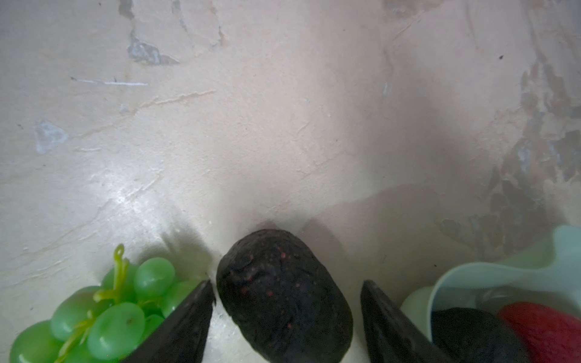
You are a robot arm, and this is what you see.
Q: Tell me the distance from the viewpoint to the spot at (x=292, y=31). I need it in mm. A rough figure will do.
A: Around 140 millimeters.
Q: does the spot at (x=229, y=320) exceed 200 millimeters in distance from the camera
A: No.
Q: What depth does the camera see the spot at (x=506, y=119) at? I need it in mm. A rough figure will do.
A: Around 172 millimeters.
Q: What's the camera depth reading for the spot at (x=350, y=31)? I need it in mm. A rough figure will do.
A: Around 147 millimeters.
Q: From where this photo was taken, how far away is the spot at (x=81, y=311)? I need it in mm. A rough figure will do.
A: Around 87 millimeters.
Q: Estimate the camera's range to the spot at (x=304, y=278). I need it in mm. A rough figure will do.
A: Around 97 millimeters.
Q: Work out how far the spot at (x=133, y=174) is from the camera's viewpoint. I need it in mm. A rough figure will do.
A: Around 125 millimeters.
